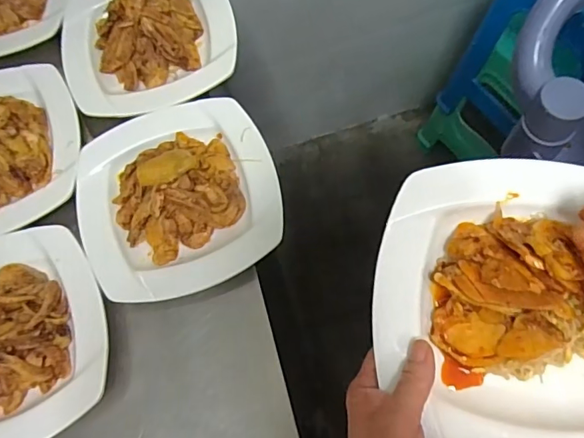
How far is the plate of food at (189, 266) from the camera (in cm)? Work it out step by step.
Endpoints: (79, 231), (277, 172)
True size ≈ 21.3 cm
Size in the image = √((277 - 79)² + (231 - 172)²) = 207 px
Focal length ≈ 490 px
Depth = focal length · true size / size in the image = 490 · 21.3 / 207 = 50.4 cm
